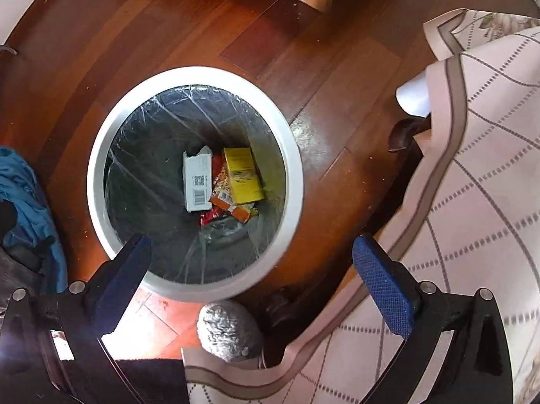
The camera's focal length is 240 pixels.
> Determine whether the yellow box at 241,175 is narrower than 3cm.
no
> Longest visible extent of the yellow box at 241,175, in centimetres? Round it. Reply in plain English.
My estimate is 10cm.
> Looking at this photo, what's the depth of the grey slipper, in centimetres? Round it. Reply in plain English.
Around 40cm.
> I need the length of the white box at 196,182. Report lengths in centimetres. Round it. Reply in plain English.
I'd guess 10cm.
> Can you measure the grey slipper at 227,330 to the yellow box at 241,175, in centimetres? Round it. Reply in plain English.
The distance is about 31cm.
